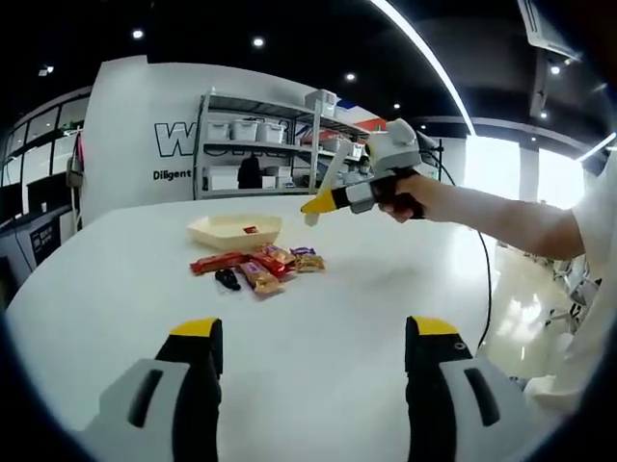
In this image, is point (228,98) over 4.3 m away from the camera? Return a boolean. false
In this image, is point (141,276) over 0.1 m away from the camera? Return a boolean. true
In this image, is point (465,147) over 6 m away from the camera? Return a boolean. false
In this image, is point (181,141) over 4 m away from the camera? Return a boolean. false
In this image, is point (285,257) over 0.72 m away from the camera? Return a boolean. false
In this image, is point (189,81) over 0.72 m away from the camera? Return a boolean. true
